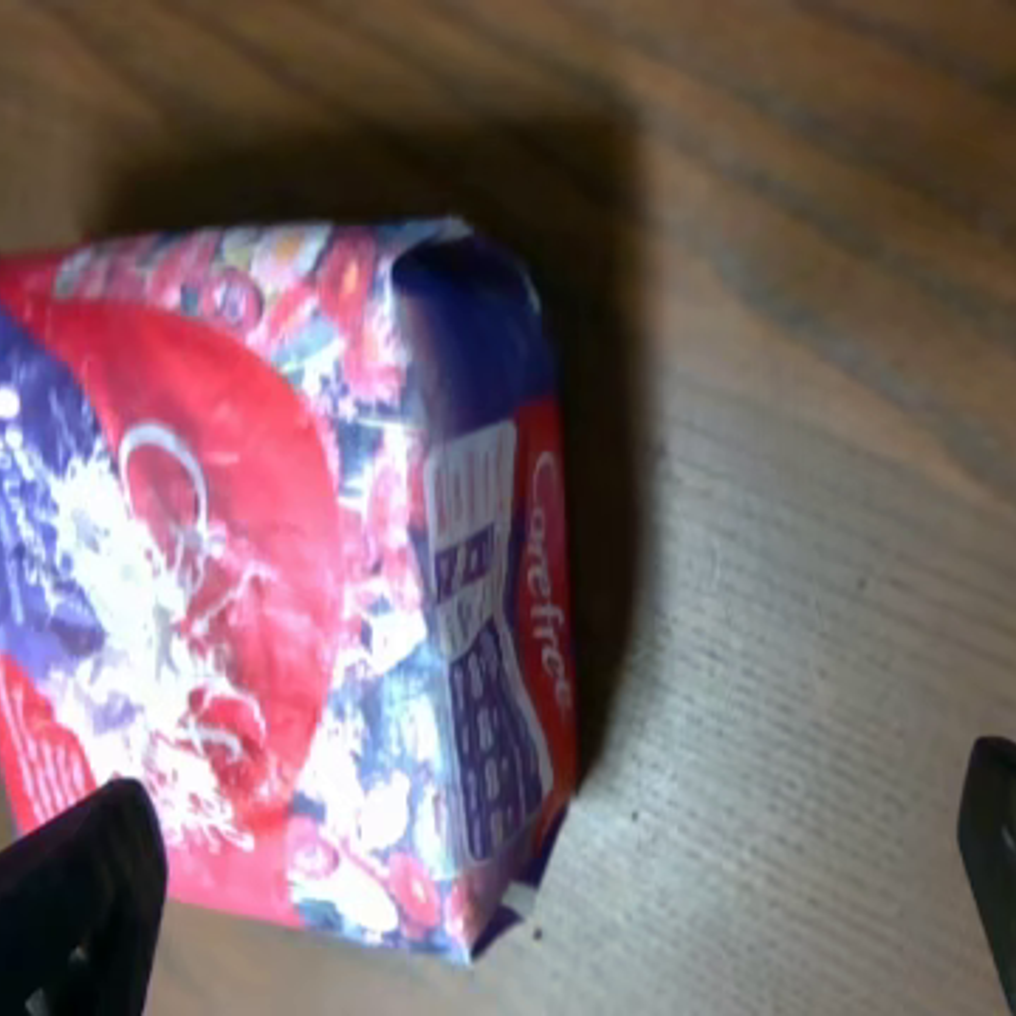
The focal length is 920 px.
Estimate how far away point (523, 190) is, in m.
0.17
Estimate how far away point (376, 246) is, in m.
0.13
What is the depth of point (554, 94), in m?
0.17
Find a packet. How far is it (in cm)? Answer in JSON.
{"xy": [238, 419], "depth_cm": 14.2}
